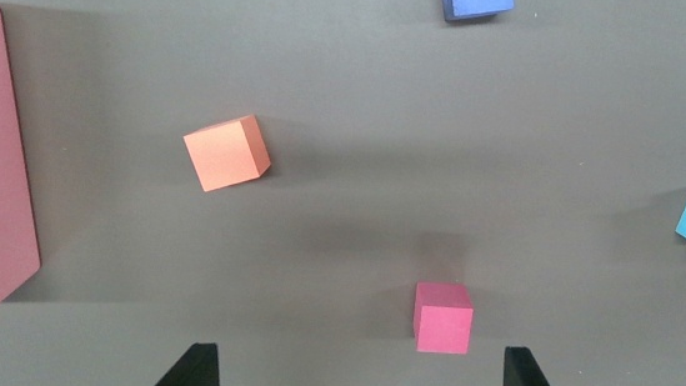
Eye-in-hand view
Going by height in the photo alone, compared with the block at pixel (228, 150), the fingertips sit lower.
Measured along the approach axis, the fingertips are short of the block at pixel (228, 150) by 32.4 centimetres.
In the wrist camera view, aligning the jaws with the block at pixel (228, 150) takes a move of 15.6 centimetres to the left and 5.8 centimetres up.
